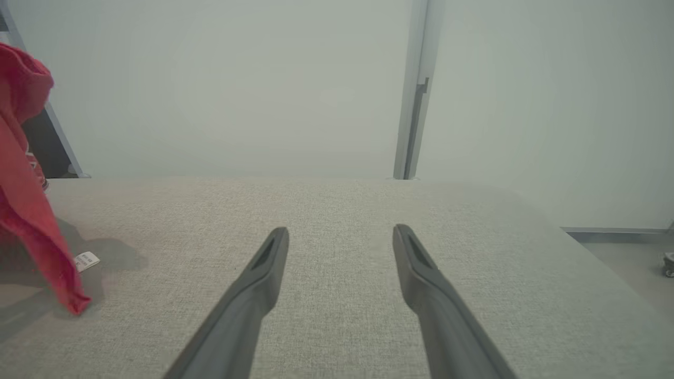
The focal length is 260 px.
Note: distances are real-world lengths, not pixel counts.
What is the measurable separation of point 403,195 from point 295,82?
1.459 feet

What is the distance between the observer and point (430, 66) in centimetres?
62.2

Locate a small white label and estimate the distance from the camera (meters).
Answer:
(87,261), 0.246 meters

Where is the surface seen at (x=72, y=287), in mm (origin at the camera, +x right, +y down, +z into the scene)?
(-204, 59, 193)

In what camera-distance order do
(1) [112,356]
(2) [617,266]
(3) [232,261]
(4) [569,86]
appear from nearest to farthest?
(1) [112,356] < (3) [232,261] < (4) [569,86] < (2) [617,266]

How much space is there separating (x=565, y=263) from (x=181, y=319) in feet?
1.213

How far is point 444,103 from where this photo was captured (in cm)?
66.5

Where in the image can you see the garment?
(26,210)

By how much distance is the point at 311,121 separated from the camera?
2.288 ft

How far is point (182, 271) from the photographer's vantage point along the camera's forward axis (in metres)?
0.237

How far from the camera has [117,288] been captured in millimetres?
219

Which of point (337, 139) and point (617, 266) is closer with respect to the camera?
point (337, 139)

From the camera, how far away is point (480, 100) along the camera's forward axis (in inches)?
25.93

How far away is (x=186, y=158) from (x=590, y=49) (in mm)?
1091

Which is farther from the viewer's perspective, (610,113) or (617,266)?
(617,266)

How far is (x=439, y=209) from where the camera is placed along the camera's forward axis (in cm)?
35.6

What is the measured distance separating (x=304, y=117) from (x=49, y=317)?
617 millimetres

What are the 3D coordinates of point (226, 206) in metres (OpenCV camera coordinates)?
(-0.146, -0.007, 0.342)

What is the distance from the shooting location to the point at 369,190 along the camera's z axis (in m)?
0.401
